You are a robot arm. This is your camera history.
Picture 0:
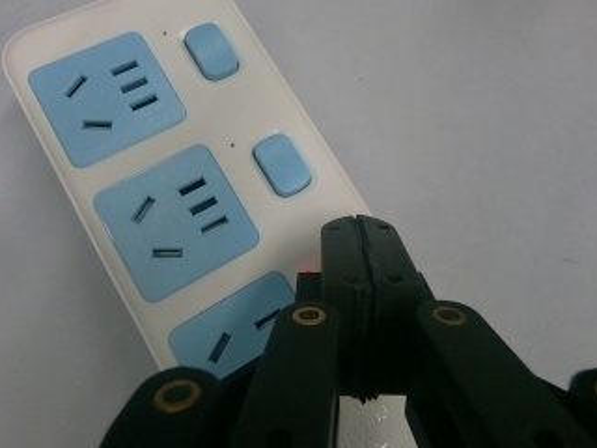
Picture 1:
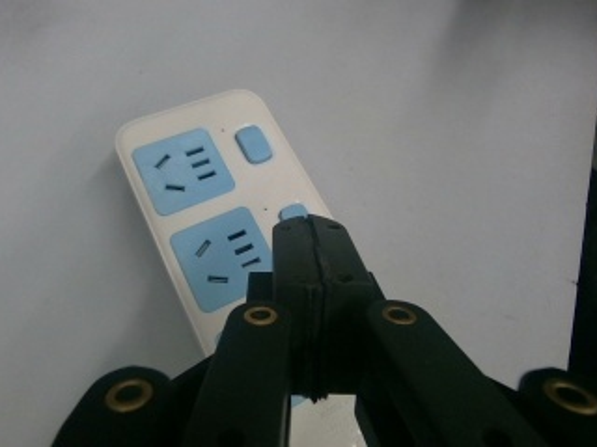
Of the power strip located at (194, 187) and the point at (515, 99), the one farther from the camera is the point at (515, 99).
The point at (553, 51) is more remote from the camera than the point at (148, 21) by 2.2 inches.
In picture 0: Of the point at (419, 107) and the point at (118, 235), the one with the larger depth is the point at (419, 107).
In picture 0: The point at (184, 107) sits 4.7 inches from the camera.
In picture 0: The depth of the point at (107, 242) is 4.3 inches.
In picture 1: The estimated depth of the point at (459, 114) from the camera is 9.8 inches.
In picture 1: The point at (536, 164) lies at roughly 9.6 inches from the camera.
